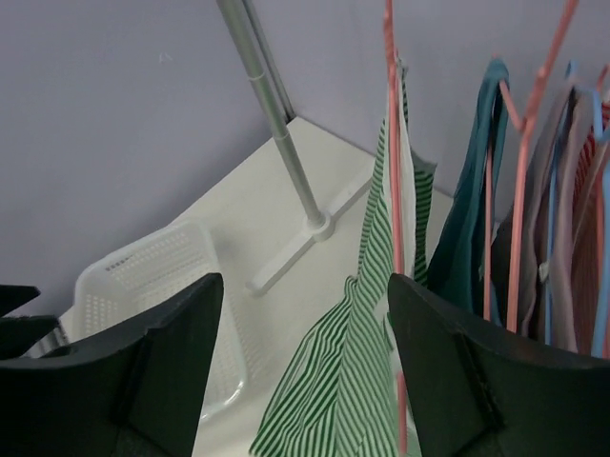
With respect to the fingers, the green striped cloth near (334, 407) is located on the right.
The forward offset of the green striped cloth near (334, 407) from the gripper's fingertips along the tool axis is 3 in.
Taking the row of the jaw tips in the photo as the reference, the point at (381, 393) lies below it.
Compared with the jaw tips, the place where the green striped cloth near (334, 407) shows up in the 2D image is lower.
